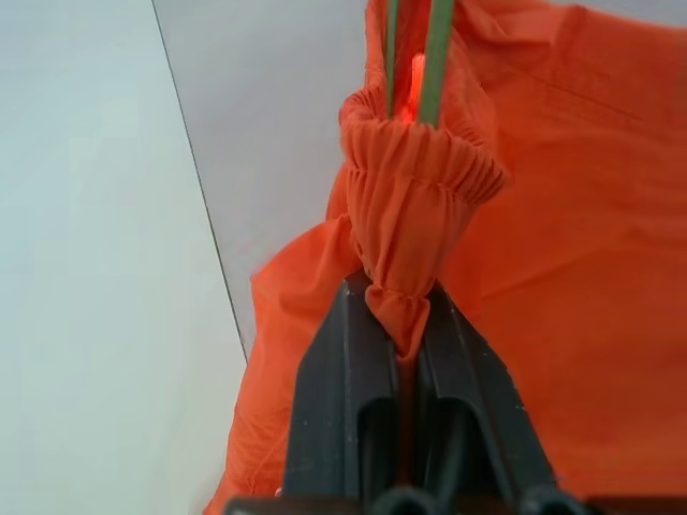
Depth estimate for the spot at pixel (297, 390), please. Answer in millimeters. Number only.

63

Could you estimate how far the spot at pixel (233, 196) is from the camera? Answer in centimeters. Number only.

33.4

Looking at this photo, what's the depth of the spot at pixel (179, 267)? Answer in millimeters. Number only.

342

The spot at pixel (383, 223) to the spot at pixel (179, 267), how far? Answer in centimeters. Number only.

30.7

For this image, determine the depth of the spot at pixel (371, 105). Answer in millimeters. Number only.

88

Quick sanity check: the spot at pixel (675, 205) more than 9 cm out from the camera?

yes

